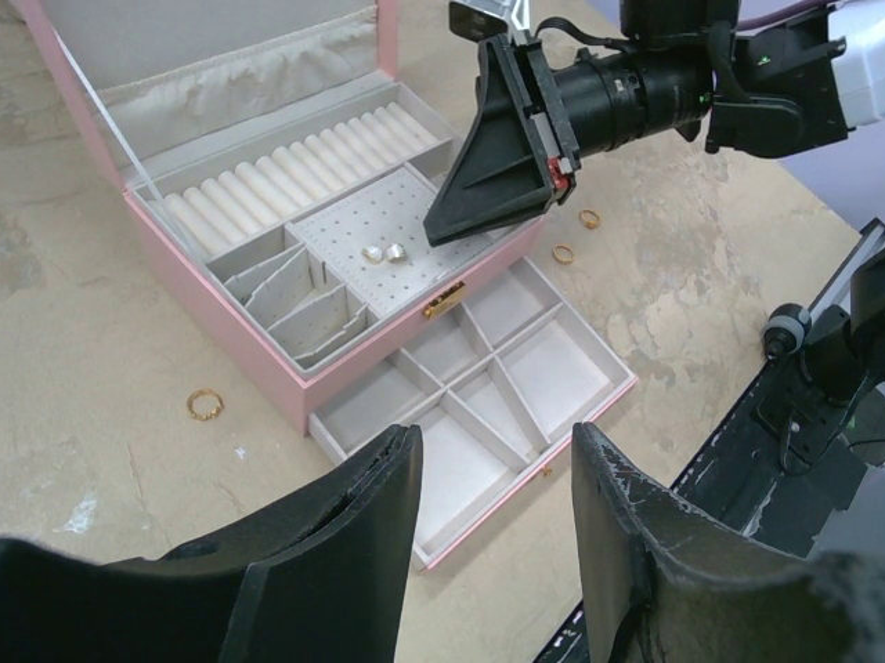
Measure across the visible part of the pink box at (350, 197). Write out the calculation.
Physical size ≈ 23.7 cm
Opposite edges: (187, 307), (451, 130)
Size in pixels = √((451 - 187)² + (307 - 130)²) = 318 px
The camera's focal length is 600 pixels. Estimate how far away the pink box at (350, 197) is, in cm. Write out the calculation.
Depth = focal length · physical size / size in pixels = 600 · 23.7 / 318 = 44.7 cm
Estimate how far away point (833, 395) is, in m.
0.540
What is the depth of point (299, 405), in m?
0.355
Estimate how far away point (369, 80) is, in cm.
47.5
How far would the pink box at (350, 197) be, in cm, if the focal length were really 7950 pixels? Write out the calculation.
Depth = focal length · physical size / size in pixels = 7950 · 23.7 / 318 = 592.5 cm
